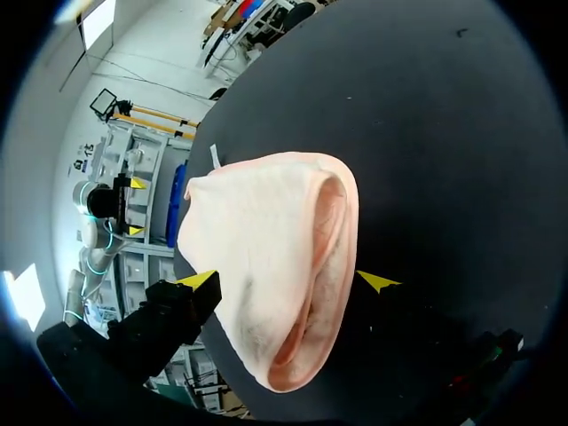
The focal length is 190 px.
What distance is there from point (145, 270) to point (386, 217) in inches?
88.05

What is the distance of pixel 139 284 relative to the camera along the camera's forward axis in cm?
150.2

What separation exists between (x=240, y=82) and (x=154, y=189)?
1.756 meters

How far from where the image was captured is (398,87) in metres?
0.094

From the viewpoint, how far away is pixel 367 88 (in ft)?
0.376

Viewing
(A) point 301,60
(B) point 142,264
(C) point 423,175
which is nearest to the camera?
(C) point 423,175

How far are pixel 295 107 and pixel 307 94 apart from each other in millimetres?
21

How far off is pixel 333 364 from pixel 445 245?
0.113 metres

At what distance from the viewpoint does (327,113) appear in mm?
145

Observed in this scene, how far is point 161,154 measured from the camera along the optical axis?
158.3 cm

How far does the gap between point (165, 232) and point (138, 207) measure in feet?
1.517

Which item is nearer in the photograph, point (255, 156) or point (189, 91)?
point (255, 156)

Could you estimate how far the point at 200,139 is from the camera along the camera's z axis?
1.989 feet

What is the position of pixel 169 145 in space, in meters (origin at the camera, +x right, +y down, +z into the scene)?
(-1.305, -0.726, 1.677)

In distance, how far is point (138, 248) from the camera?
1.480 metres

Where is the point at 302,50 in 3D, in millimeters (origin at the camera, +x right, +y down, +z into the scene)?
(20, -233, 197)

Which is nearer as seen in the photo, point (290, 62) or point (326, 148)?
point (326, 148)

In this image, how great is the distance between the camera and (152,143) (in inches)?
59.75

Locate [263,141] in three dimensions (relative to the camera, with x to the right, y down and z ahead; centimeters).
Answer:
(-3.2, -8.8, 22.6)

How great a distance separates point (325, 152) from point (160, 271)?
2.221 metres

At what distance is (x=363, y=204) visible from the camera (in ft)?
0.367

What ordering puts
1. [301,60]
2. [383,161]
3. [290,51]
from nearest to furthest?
[383,161]
[301,60]
[290,51]

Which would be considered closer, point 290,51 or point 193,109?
point 290,51
